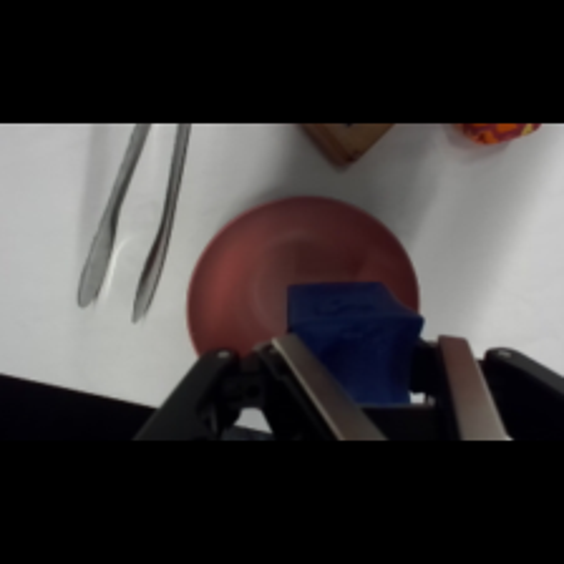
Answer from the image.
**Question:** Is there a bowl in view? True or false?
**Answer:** True.

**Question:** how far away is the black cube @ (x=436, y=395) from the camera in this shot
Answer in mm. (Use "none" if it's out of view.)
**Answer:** none

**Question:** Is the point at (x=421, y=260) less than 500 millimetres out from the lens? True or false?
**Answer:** True.

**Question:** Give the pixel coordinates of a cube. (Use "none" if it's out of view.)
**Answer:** (x=351, y=338)

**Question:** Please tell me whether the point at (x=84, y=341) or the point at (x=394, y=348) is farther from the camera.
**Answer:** Comparing the point at (x=394, y=348) and the point at (x=84, y=341), the more distant object is the point at (x=84, y=341).

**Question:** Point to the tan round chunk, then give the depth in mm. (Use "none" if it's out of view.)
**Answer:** none

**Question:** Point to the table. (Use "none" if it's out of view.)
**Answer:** (x=479, y=240)

